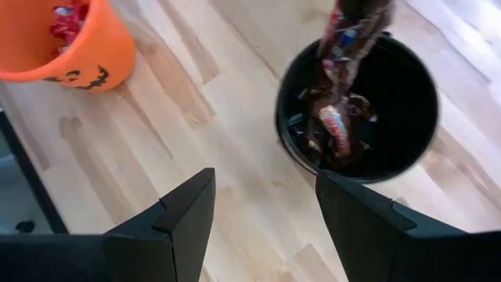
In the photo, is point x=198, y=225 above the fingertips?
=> No.
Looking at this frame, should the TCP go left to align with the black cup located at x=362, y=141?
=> no
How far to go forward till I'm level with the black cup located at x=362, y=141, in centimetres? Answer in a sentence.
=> Along the gripper's pointing direction, the black cup located at x=362, y=141 lies ahead of the fingertips by 20.1 centimeters.
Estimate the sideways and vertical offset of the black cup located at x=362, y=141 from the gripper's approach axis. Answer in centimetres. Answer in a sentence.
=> The sideways and vertical offset from the gripper's axis to the black cup located at x=362, y=141 is 13.0 centimeters to the right and 5.9 centimeters down.
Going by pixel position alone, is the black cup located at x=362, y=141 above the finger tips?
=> Yes.
